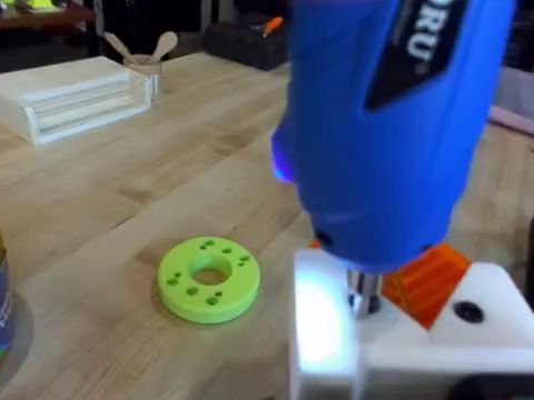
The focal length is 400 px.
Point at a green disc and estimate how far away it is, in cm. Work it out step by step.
Pixel: (207, 303)
Edge pixels: (157, 280), (259, 280)
Size in pixels = 259 - 157 = 102 px
Real size ~ 8.9 cm
Depth = focal length * real size / size in pixels = 400 * 8.9 / 102 = 34.9 cm
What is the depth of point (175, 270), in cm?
35.9
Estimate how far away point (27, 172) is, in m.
0.476
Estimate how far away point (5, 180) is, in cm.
45.9
